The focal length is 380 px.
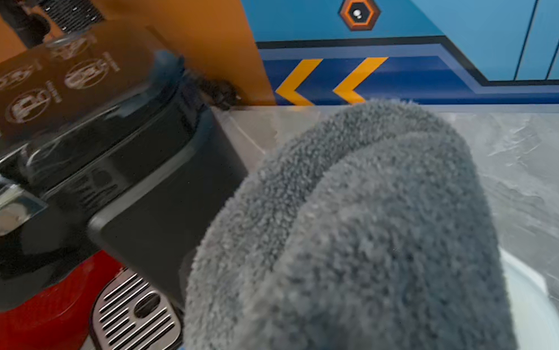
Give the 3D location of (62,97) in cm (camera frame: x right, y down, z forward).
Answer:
(-11.3, -3.7, 23.8)

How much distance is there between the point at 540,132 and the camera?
0.410 m

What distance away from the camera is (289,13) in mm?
466

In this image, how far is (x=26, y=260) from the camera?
257mm

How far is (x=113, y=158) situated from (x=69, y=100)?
3.4 cm

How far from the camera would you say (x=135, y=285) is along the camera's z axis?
0.428m

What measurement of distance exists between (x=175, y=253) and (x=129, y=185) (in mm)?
69

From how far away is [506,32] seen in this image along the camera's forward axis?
0.405 m

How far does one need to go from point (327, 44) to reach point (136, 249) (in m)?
0.323

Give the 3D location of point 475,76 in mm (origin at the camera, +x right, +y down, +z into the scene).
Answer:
(248, -117, 455)

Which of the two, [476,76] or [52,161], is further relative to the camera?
[476,76]

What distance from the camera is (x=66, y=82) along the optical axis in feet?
0.801

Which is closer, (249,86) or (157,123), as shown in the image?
(157,123)

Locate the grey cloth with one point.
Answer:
(351, 297)

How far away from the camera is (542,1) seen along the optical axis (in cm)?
37.0

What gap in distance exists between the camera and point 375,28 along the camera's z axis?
1.466ft

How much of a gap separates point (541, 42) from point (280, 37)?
1.006 feet

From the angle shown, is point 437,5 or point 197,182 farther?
point 437,5
